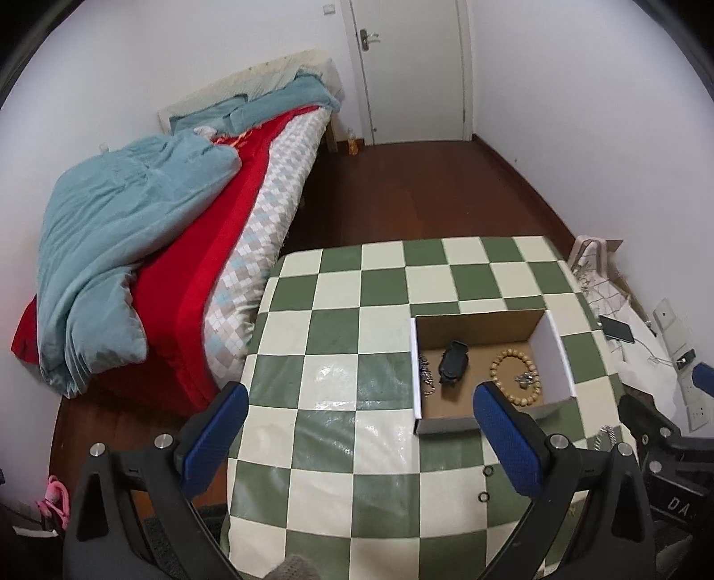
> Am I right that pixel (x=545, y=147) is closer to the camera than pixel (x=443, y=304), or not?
Nope
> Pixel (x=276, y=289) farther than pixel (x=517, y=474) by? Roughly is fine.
Approx. 16 in
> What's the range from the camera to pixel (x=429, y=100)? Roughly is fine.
Approx. 67 in
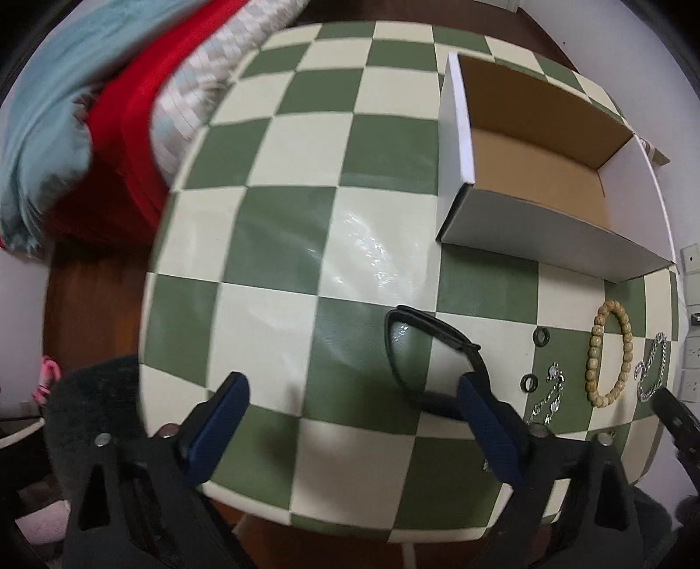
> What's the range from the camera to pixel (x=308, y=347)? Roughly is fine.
Approx. 7 in
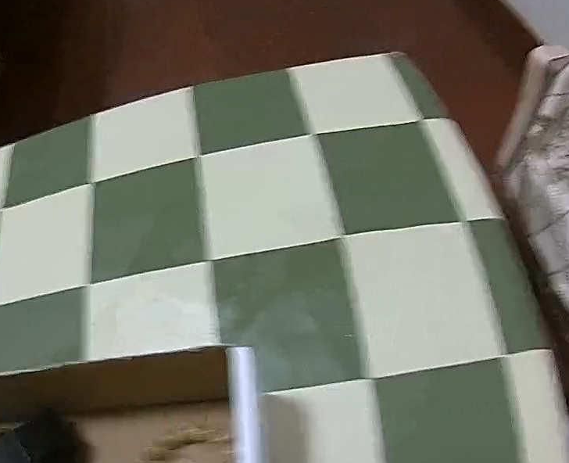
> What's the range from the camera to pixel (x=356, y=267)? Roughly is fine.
Approx. 10 in
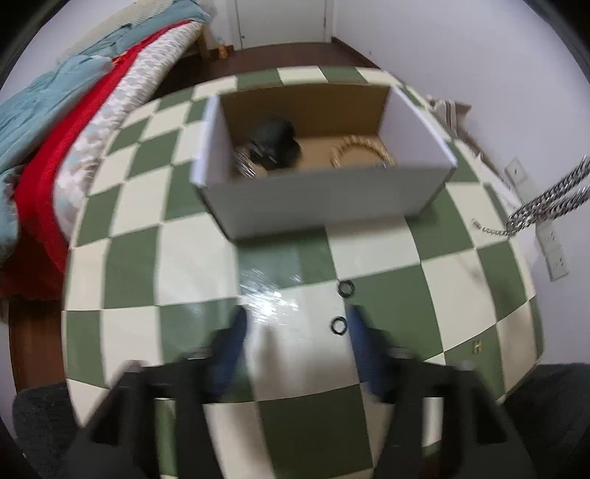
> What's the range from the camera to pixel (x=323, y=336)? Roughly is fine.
Approx. 6 in
